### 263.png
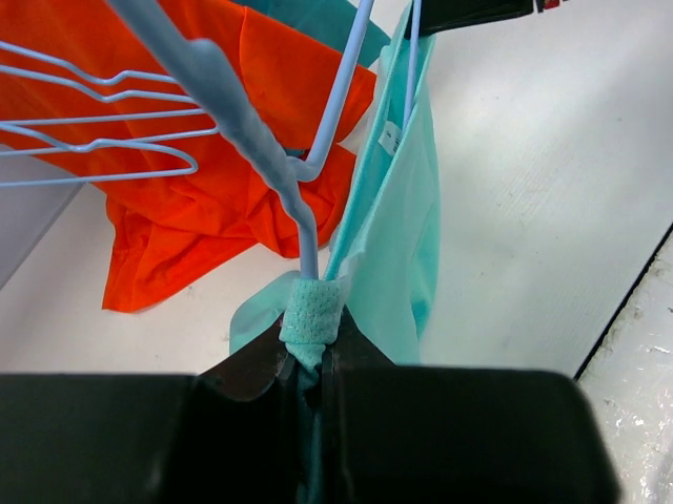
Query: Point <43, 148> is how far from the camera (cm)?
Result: Roughly 49 cm.
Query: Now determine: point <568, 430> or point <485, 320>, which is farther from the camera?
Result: Point <485, 320>.
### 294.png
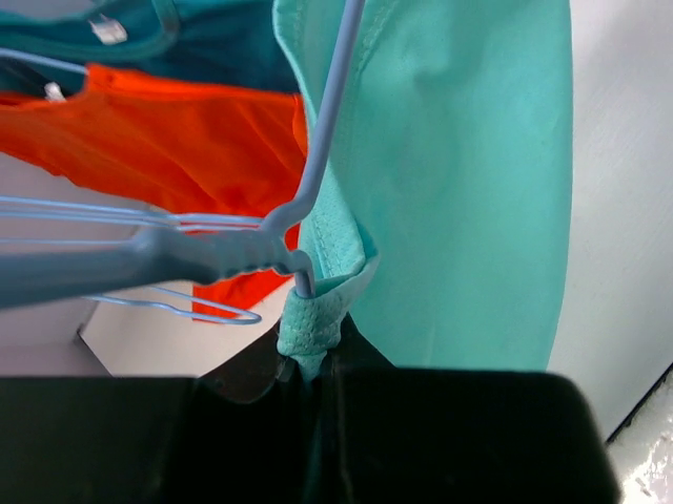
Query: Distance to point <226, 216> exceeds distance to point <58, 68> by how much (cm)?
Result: Roughly 18 cm.
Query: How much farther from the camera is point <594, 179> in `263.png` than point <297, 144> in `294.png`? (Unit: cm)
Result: 9 cm.
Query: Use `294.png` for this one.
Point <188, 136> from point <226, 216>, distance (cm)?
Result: Roughly 25 cm.
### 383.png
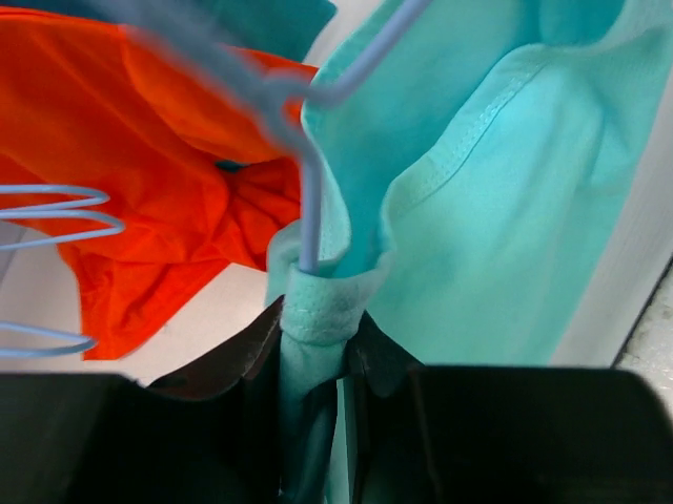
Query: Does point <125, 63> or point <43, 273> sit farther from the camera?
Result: Point <43, 273>.
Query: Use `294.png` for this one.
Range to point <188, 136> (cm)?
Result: Roughly 33 cm.
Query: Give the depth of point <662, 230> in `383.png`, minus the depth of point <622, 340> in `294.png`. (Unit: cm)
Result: -7 cm.
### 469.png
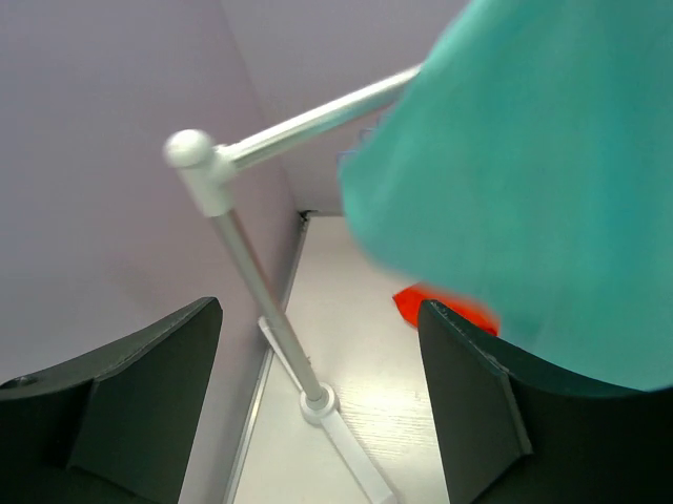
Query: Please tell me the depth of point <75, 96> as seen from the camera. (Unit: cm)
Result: Roughly 36 cm.
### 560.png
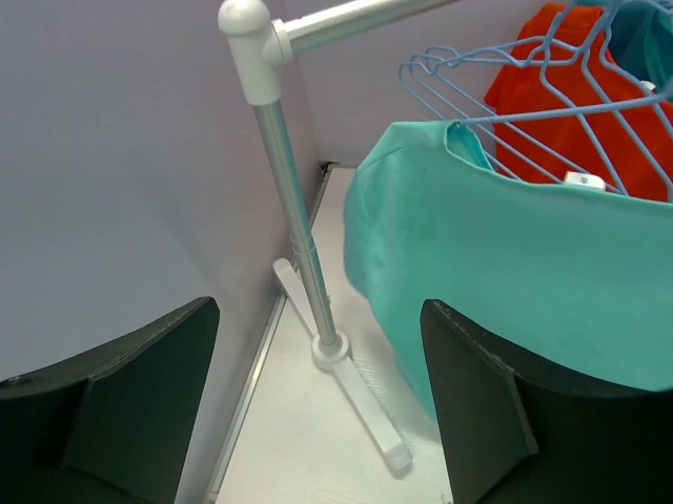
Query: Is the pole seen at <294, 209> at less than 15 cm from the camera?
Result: No.
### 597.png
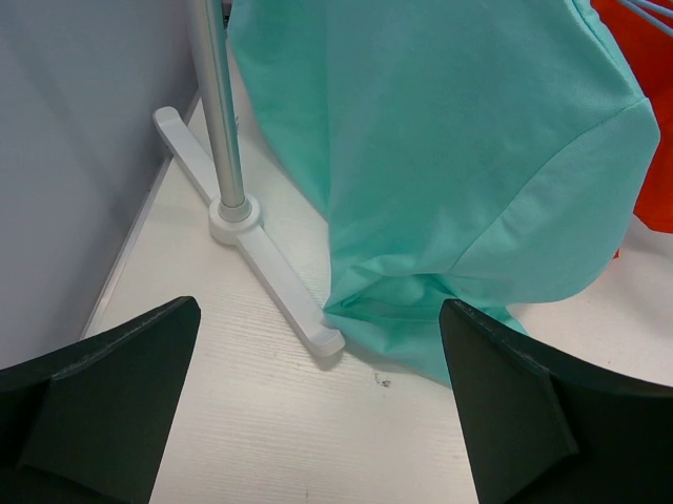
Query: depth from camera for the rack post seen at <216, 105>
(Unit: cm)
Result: Roughly 33 cm.
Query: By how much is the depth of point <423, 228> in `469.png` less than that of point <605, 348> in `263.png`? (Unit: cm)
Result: 18 cm.
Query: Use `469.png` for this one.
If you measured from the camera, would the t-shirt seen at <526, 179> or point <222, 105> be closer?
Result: The t-shirt seen at <526, 179>.
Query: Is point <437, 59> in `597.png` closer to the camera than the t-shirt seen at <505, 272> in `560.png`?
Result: Yes.
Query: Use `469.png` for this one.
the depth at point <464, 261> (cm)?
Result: Roughly 21 cm.
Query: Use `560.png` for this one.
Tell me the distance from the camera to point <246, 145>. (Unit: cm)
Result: Roughly 58 cm.
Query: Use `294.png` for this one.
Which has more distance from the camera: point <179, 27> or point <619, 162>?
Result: Point <619, 162>.
